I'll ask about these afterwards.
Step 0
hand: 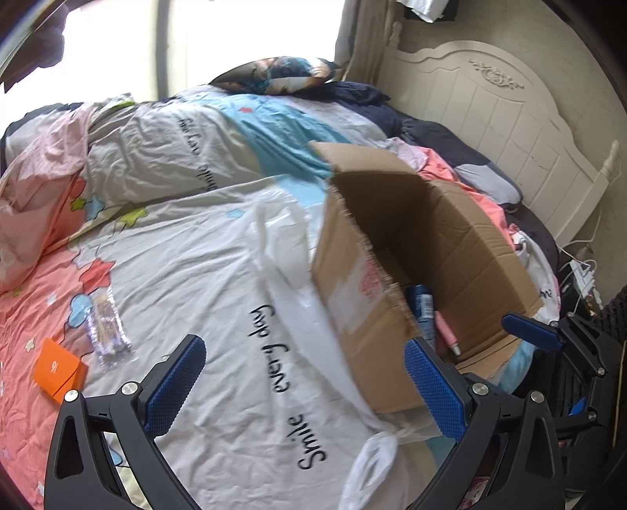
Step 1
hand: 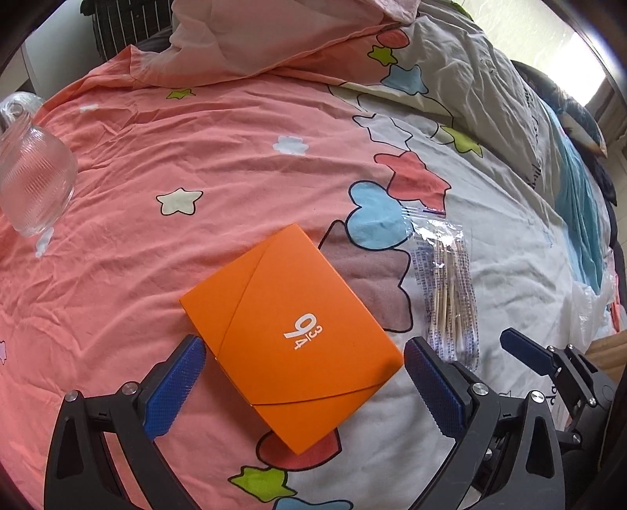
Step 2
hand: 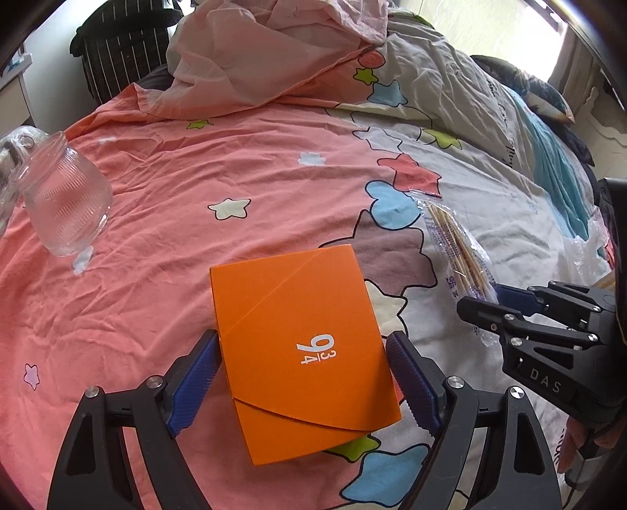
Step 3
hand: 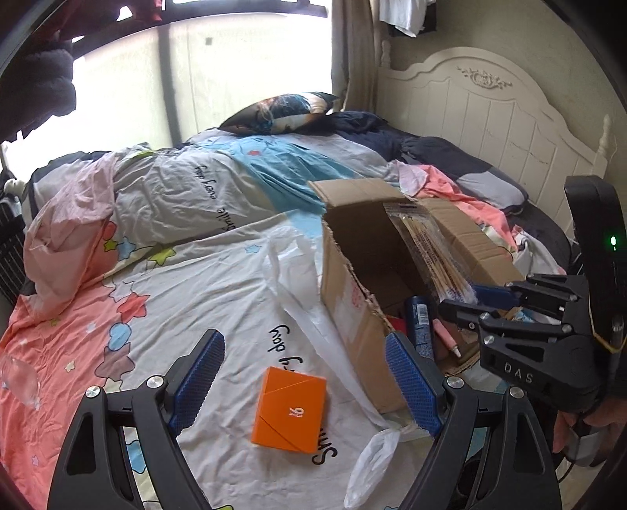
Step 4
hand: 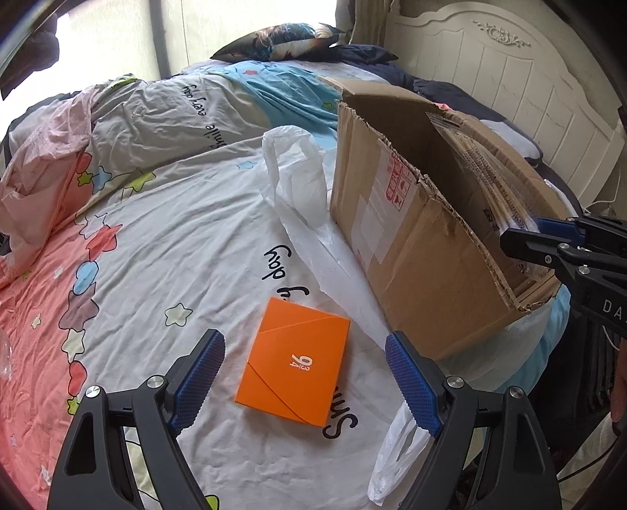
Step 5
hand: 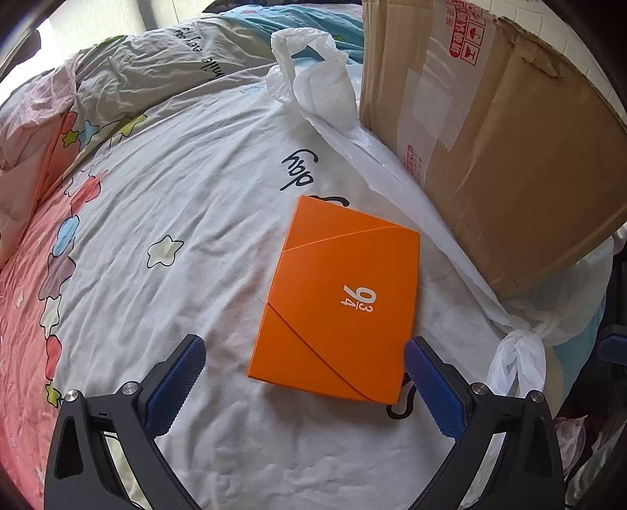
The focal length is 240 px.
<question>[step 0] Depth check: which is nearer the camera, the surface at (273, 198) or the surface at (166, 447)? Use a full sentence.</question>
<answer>Of the two, the surface at (273, 198) and the surface at (166, 447), the one nearest the camera is the surface at (166, 447).</answer>
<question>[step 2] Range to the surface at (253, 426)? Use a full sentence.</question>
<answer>The surface at (253, 426) lies at roughly 8.7 centimeters from the camera.</answer>
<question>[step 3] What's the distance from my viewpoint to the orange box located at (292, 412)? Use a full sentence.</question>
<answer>The photo places the orange box located at (292, 412) at a depth of 25.3 centimeters.</answer>
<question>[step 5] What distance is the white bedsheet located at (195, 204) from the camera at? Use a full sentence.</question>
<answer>The distance from the camera to the white bedsheet located at (195, 204) is 18.1 centimeters.</answer>
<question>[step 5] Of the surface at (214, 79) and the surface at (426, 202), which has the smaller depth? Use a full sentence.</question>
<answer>Between the surface at (214, 79) and the surface at (426, 202), the lens is nearest to the surface at (426, 202).</answer>
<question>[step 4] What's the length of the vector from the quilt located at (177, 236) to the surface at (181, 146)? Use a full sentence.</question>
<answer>A string stretched from the quilt located at (177, 236) to the surface at (181, 146) would measure 21.5 centimeters.</answer>
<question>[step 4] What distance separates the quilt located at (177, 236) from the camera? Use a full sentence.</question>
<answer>The z-distance from the camera to the quilt located at (177, 236) is 29.5 centimeters.</answer>
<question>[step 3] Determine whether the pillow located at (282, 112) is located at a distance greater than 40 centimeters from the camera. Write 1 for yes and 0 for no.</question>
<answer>1</answer>
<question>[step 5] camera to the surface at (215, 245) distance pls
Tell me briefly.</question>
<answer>The surface at (215, 245) is at a depth of 16.1 centimeters.</answer>
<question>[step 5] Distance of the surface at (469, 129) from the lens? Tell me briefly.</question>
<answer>The depth at the surface at (469, 129) is 9.6 centimeters.</answer>
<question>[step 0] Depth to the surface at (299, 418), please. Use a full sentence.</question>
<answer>Seen from the camera, the surface at (299, 418) lies at a depth of 23.6 centimeters.</answer>
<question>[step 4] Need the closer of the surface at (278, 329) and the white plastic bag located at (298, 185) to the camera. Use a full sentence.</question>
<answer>The surface at (278, 329) and the white plastic bag located at (298, 185) differ in depth, and the closer of them is the surface at (278, 329).</answer>
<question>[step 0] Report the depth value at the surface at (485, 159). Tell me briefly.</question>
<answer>The surface at (485, 159) sits 79.4 centimeters from the camera.</answer>
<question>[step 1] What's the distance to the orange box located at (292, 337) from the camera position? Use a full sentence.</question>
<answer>Relative to the camera, the orange box located at (292, 337) sits at a depth of 11.1 centimeters.</answer>
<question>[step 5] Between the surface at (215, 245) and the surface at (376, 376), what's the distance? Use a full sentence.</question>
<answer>Going straight from the surface at (215, 245) to the surface at (376, 376) covers 13.1 centimeters.</answer>
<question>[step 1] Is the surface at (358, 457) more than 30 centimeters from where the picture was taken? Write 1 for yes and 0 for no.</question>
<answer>0</answer>
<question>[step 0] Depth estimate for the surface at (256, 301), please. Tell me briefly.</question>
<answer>The surface at (256, 301) sits 31.8 centimeters from the camera.</answer>
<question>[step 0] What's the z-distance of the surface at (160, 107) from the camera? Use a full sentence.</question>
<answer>The range from the camera to the surface at (160, 107) is 41.1 centimeters.</answer>
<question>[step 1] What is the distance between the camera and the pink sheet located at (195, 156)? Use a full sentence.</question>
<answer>Along the camera's viewing axis, the pink sheet located at (195, 156) is 16.1 centimeters out.</answer>
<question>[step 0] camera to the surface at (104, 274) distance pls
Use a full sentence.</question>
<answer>The range from the camera to the surface at (104, 274) is 30.1 centimeters.</answer>
